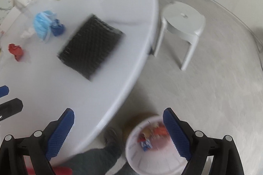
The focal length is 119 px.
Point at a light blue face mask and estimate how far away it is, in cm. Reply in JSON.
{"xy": [42, 23], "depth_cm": 29.4}
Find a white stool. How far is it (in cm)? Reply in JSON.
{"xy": [182, 21], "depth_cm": 57.0}
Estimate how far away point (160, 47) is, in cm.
101.8
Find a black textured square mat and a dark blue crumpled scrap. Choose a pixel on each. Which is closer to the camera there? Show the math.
Black textured square mat: at (90, 44), depth: about 22.7 cm
Dark blue crumpled scrap: at (58, 27), depth: about 27.7 cm
Depths: 22.7 < 27.7
Closer: black textured square mat
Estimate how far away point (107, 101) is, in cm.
20.9
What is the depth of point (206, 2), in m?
1.04
